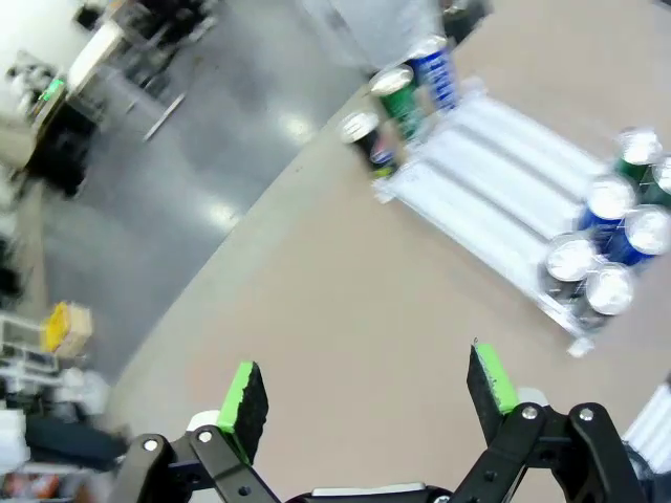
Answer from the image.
Which has the lower depth value, the point at 533,51 or the point at 56,411?
[A] the point at 533,51 [B] the point at 56,411
=> A
Looking at this photo, is the point at 39,310 farther from the camera than the point at 127,313?
[A] Yes [B] No
=> A
distance from camera to the point at 235,160?
[A] 102 centimetres [B] 49 centimetres [C] 24 centimetres [D] 213 centimetres
=> D
